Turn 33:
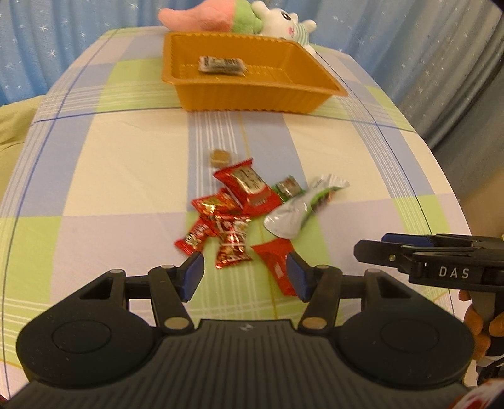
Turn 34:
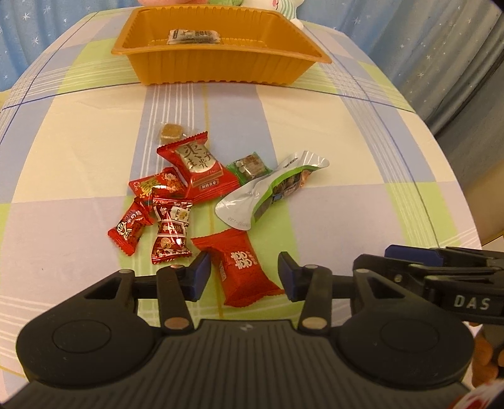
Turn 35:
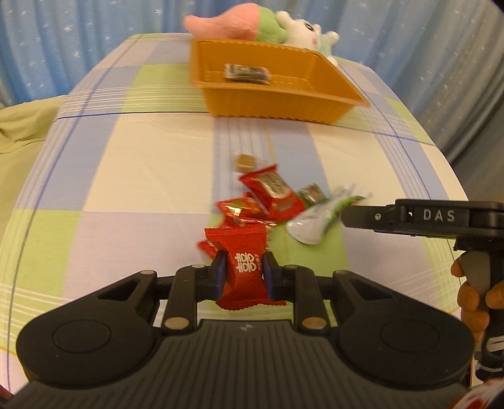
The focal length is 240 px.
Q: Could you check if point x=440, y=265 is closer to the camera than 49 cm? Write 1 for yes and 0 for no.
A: 1
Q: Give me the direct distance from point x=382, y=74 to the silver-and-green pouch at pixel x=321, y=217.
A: ~92.8 cm
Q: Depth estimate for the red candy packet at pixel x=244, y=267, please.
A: ~14.0 cm
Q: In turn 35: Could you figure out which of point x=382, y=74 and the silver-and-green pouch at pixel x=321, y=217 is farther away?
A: point x=382, y=74
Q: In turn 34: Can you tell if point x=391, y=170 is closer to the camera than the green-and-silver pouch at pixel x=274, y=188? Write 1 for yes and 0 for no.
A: 0
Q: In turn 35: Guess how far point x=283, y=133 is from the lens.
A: ~33.6 cm
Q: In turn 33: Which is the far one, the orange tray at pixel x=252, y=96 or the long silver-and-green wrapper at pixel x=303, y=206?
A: the orange tray
